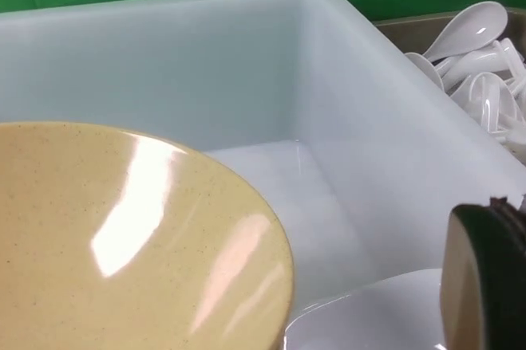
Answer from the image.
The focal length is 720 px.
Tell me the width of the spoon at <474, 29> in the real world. 3.7 cm.
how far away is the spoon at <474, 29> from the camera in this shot 69.5 cm.
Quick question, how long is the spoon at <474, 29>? 8.4 cm.
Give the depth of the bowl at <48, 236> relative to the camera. 36.2 cm.
